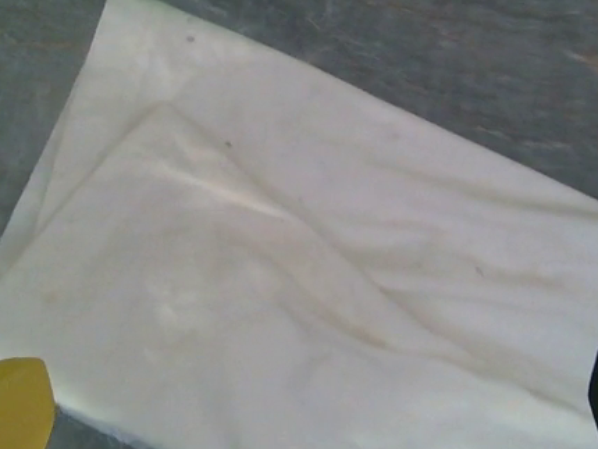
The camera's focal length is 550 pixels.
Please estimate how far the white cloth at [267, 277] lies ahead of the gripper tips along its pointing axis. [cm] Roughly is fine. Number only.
14
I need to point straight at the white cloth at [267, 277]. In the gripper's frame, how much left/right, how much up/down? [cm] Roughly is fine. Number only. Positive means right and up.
[-2, -8]
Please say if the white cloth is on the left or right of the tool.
left
